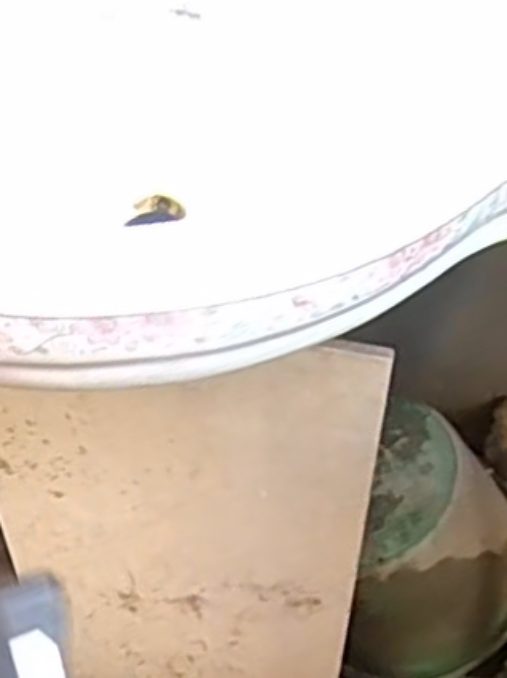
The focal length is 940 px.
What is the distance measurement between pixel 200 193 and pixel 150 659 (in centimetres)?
49.4

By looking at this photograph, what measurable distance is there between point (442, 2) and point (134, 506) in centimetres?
41.8

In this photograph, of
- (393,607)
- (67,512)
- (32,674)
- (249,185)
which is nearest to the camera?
(32,674)

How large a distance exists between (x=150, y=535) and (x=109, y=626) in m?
0.18

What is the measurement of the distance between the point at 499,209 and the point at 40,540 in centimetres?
53.9

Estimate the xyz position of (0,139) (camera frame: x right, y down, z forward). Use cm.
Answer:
(-16.4, -12.9, 61.5)

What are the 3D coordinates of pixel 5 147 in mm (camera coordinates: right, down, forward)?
(-161, -124, 618)

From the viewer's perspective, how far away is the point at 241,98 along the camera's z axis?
0.62 m

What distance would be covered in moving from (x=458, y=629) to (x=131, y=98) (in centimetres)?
64.4

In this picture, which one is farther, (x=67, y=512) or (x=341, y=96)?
(x=67, y=512)

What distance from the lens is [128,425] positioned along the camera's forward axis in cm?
66.5

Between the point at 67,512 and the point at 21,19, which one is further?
the point at 67,512

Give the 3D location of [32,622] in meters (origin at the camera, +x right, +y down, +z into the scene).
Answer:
(-0.079, 0.102, 0.336)

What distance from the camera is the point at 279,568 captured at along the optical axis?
2.495 feet

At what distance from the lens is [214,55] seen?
2.019 ft

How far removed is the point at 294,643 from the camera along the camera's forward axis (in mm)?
836

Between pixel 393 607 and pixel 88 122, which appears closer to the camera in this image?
pixel 88 122

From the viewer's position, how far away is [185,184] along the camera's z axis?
643mm

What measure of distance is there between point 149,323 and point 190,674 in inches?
25.57

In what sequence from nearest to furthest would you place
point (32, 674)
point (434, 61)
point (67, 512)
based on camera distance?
point (32, 674)
point (434, 61)
point (67, 512)

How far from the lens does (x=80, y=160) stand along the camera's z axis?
0.63 m

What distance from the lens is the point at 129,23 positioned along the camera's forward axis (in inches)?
23.95

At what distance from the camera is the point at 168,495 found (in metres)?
0.71
